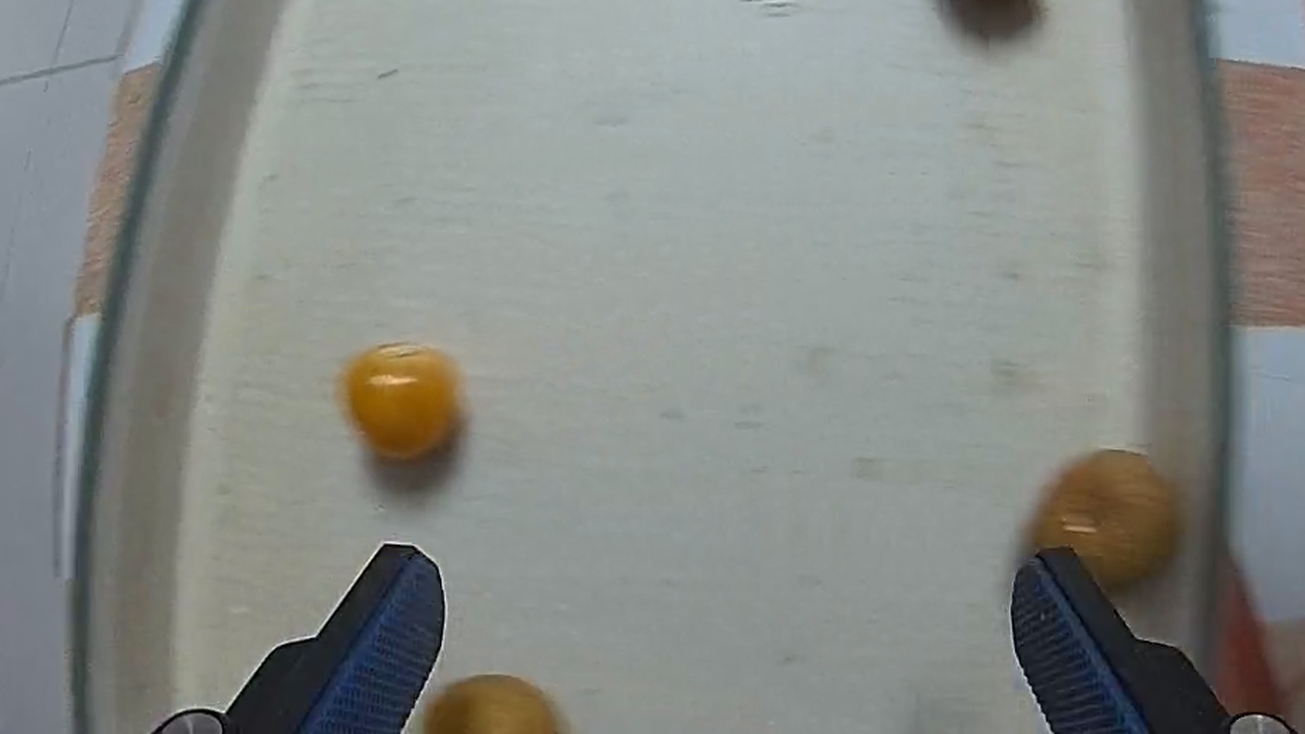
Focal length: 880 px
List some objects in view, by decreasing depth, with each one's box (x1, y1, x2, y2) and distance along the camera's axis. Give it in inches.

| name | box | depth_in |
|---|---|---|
| orange cherry tomato | [340, 344, 460, 461] | 5.8 |
| brown round fruit | [1035, 450, 1180, 587] | 5.4 |

